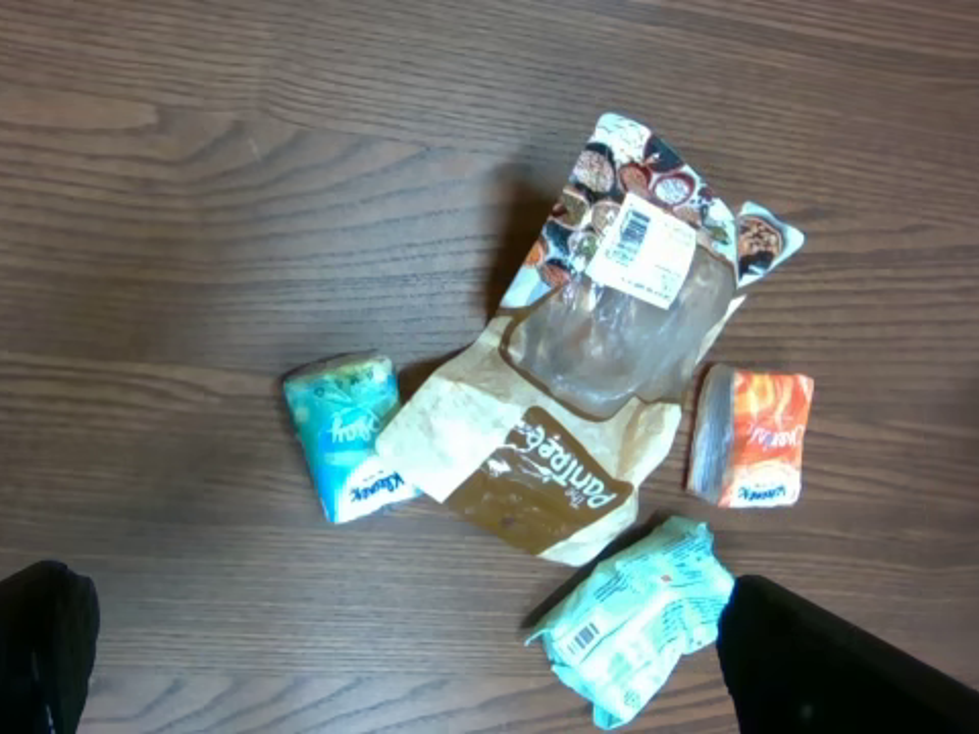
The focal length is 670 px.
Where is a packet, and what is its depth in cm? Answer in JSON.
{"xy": [637, 618], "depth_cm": 35.9}
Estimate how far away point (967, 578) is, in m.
0.42
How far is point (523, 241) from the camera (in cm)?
35.0
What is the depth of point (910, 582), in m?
0.42
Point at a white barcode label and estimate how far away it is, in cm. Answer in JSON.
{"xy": [637, 266], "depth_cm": 29.7}
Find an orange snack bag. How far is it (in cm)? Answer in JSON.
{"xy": [751, 421], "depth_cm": 35.1}
